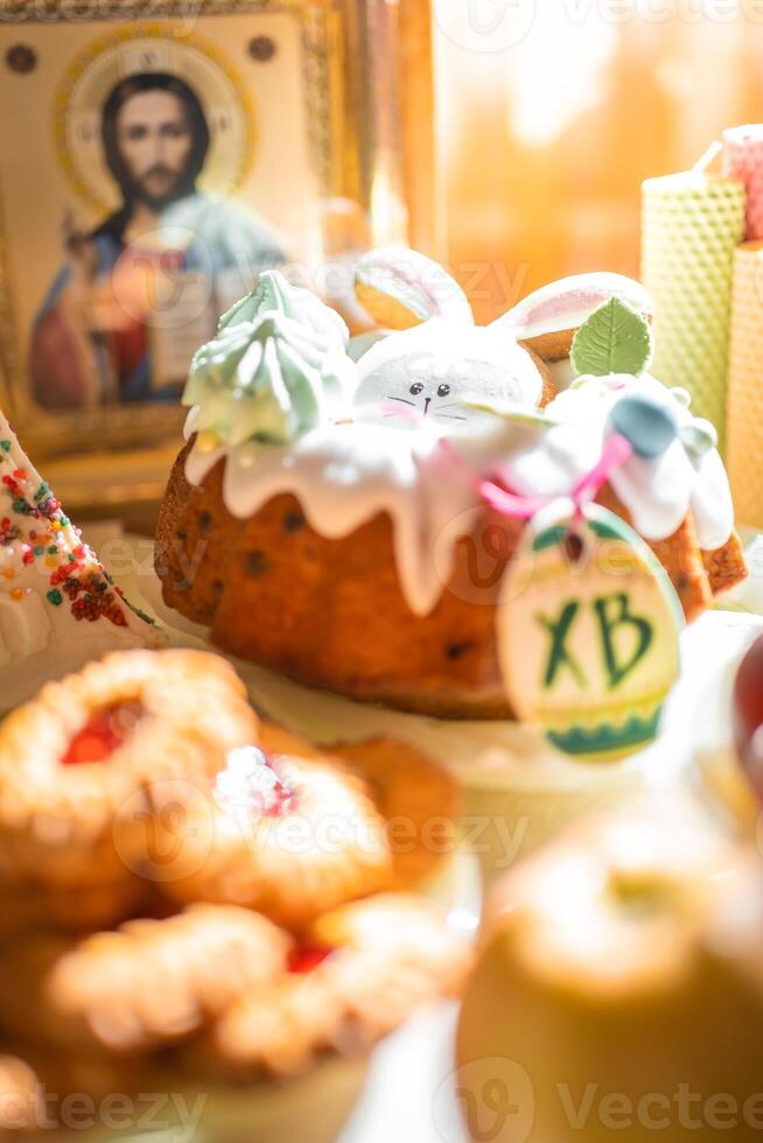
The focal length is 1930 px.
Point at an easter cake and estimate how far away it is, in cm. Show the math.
Pixel: (422, 484)
Opposite edges: (156, 535), (712, 433)
Size in pixels = √((712 − 156)² + (535 − 433)²) = 565 px
Real size ≈ 17.8 cm
Depth = focal length × real size / size in pixels = 1930 × 17.8 / 565 = 60.8 cm
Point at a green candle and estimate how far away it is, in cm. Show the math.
Pixel: (693, 280)
Opposite edges: (688, 173), (698, 415)
Size in pixels = √((698 − 688)² + (415 − 173)²) = 242 px
Real size ≈ 10.5 cm
Depth = focal length × real size / size in pixels = 1930 × 10.5 / 242 = 83.7 cm
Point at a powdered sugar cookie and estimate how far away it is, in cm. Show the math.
Pixel: (278, 834)
Opposite edges: (154, 843), (383, 827)
Size in pixels = √((383 − 154)² + (843 − 827)²) = 230 px
Real size ≈ 6.4 cm
Depth = focal length × real size / size in pixels = 1930 × 6.4 / 230 = 53.7 cm
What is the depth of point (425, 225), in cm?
93.0
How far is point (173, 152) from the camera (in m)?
0.904
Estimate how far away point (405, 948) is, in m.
0.521
